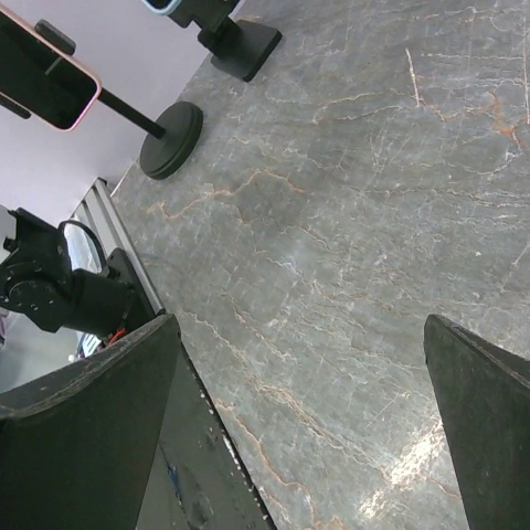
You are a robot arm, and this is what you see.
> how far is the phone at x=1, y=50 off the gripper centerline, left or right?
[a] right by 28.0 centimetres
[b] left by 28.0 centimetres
b
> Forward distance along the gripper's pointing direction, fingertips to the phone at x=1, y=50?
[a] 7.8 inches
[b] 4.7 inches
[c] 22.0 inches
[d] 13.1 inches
d
